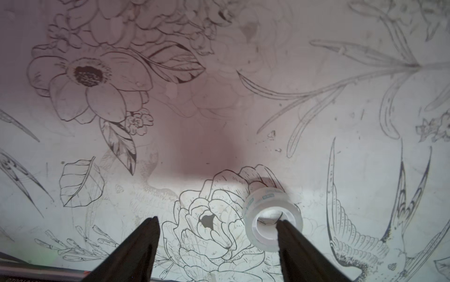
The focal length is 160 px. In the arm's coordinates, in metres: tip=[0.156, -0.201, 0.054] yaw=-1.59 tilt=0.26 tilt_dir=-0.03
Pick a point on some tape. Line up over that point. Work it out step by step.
Tape: at (268, 207)
Where the gripper would land: (218, 187)
Gap right in the image: about 0.039 m
Gap up in the image: about -0.008 m
Image right, in the arm's axes = (cos(yaw), sin(yaw)) = (cos(-1.59), sin(-1.59)) = (-0.019, -1.000)
Image up, in the arm's axes = (-sin(yaw), cos(yaw)) = (1.000, -0.019)
Move = gap right * image right + gap up * image up = 0.039 * (-0.019, -1.000) + (-0.008) * (1.000, -0.019) = (-0.009, -0.039) m
Target = tip + move = (0.156, -0.201) + (-0.009, -0.039) = (0.147, -0.240) m
Distance to move = sqrt((-0.009)^2 + (-0.039)^2) = 0.040 m
Lined up before moving (within 0.02 m)? 0.040 >= 0.02, so no
